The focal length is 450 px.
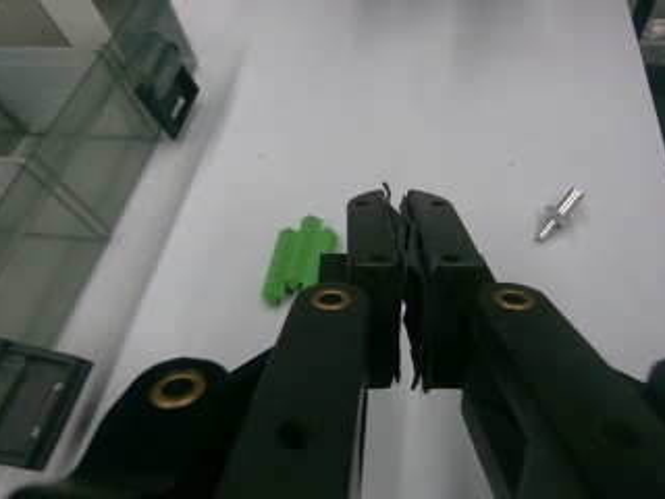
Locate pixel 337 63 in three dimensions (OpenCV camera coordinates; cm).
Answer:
(0.3, -8.2, 19.9)

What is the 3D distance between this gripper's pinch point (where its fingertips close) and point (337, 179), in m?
0.06

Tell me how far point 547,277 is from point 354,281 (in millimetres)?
79

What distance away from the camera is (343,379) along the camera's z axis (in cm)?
6.0

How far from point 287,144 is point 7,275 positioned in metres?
0.10

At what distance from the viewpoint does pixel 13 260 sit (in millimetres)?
128

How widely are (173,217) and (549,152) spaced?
137mm

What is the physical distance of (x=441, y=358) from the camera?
84 mm

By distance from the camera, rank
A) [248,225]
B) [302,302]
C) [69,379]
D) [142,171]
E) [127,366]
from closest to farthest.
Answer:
[302,302]
[69,379]
[127,366]
[248,225]
[142,171]

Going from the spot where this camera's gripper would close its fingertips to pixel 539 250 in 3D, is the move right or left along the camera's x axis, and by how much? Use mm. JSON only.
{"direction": "right", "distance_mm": 47}

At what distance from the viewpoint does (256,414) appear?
5.5 centimetres

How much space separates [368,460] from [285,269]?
0.06 metres

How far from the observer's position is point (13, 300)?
12.9cm

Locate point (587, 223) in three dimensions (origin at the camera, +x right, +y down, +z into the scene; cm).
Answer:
(8.2, -0.8, 13.9)

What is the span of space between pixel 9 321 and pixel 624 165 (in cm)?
19.5

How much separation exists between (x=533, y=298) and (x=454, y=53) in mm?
150

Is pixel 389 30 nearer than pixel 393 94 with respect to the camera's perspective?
No

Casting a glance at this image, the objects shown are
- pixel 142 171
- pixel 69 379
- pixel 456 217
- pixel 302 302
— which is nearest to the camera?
pixel 302 302

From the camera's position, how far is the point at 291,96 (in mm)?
192

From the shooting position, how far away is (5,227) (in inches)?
4.89

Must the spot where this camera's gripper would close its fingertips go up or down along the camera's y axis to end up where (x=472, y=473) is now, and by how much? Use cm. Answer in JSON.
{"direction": "down", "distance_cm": 5.4}

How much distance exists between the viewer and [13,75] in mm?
174

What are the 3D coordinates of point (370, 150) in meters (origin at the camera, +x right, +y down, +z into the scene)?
(0.015, -0.037, 0.169)

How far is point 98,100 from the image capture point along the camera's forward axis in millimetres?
151

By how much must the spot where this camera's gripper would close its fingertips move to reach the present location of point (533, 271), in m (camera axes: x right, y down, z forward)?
(0.043, 0.005, 0.024)

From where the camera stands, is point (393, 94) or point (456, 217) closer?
point (456, 217)

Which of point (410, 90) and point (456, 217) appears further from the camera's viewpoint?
point (410, 90)
